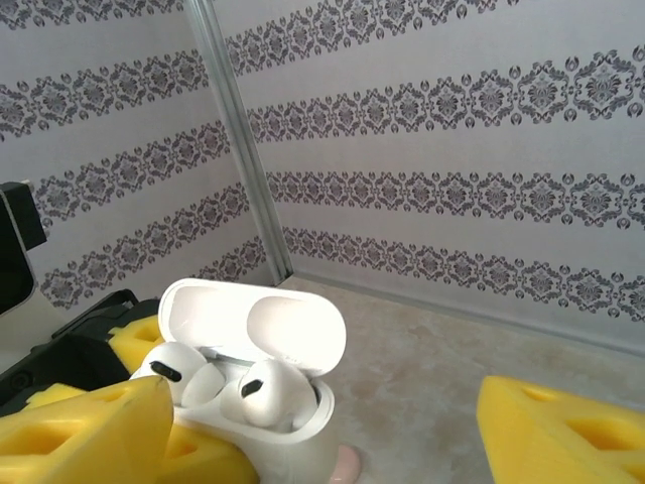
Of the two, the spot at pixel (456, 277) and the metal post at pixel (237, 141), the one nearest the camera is the spot at pixel (456, 277).
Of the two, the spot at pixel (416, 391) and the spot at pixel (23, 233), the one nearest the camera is the spot at pixel (23, 233).
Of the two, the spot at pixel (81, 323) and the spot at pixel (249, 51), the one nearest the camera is the spot at pixel (81, 323).
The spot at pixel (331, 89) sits 26.0 in from the camera.
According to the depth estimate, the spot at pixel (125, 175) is 27.2 in from the camera.
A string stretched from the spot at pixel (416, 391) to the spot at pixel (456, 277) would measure 8.6 in.
